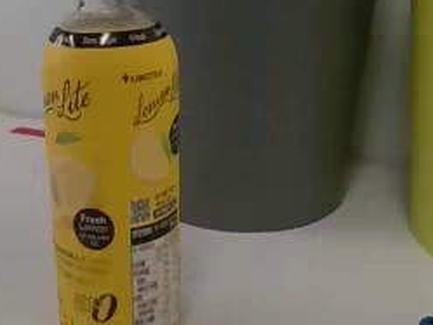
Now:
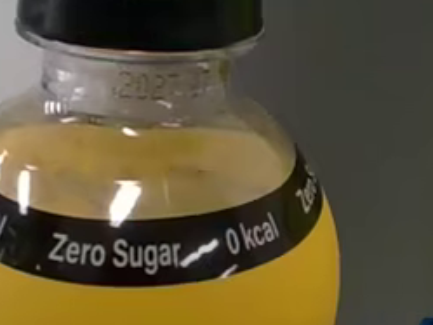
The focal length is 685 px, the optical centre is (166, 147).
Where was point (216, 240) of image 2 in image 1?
[127, 37]
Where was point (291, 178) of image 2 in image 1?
[152, 26]
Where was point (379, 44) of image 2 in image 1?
[241, 10]
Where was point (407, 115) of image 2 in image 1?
[262, 46]
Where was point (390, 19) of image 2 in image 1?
out of view
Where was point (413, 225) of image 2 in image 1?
[277, 109]
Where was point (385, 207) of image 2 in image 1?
[259, 98]
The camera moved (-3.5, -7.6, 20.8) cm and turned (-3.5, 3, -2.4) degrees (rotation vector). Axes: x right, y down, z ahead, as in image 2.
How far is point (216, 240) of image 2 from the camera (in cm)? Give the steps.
Same point in image 1: (127, 37)
Lens distortion: small
Without the rotation = (127, 37) rotated by (3.5, -3, 2.4) degrees = (96, -9)
Disparity in y = -9 − 240 = -249 px
Pixels from centre = -9 − 147 = -156 px
Depth = (focal length × move down − pixels from centre × move ahead) / disparity = (685 × (-7.6) − (-156) × 20.8) / (-249) = (-5206 − (-3244.8)) / (-249) = -1961.2 / (-249) = 7.9 cm
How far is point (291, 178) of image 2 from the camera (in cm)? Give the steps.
Same point in image 1: (152, 26)
Lens distortion: small
Without the rotation = (152, 26) rotated by (3.5, -3, 2.4) degrees = (122, -19)
Disparity in y = -19 − 178 = -197 px
Pixels from centre = -19 − 147 = -166 px
Depth = (focal length × move down − pixels from centre × move ahead) / disparity = (685 × (-7.6) − (-166) × 20.8) / (-197) = (-5206 − (-3452.8)) / (-197) = -1753.2 / (-197) = 8.9 cm
